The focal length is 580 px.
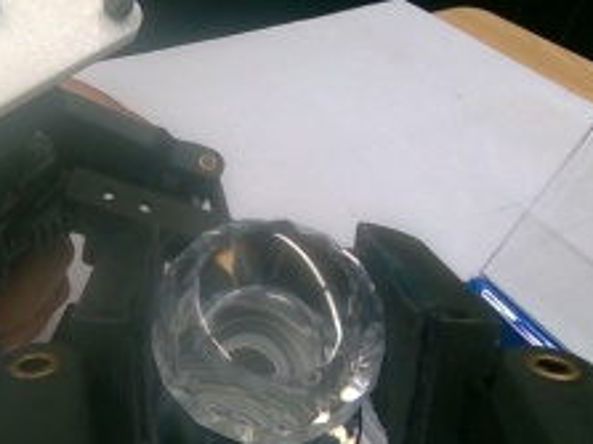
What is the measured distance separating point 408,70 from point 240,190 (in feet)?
0.68

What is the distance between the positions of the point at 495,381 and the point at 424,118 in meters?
0.37

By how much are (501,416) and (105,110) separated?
0.399 ft

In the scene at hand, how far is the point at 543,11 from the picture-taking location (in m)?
1.43

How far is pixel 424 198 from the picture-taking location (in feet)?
1.18

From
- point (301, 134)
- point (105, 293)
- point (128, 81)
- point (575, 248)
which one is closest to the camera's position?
point (105, 293)

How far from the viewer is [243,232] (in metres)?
0.09

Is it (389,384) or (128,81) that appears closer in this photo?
(389,384)

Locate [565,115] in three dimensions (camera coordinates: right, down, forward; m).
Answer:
(0.188, -0.075, 0.448)

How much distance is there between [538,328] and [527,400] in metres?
0.22

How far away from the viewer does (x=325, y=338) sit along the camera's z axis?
3.40 inches

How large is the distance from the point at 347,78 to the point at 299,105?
0.188 ft

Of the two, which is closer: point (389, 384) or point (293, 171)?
point (389, 384)

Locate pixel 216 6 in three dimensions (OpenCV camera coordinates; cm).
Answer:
(-16.4, -43.2, 117.4)

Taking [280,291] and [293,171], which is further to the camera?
[293,171]

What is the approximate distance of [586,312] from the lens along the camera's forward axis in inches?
11.84

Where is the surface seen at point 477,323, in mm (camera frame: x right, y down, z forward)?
(23, 13, 77)

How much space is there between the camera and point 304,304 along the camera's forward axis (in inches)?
3.49

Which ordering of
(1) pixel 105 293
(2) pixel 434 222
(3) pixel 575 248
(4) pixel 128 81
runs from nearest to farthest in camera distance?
1. (1) pixel 105 293
2. (3) pixel 575 248
3. (2) pixel 434 222
4. (4) pixel 128 81

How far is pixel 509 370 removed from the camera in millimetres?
73

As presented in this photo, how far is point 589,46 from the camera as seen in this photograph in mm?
1469

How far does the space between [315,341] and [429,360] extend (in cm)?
1.6

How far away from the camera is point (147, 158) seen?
0.16 m
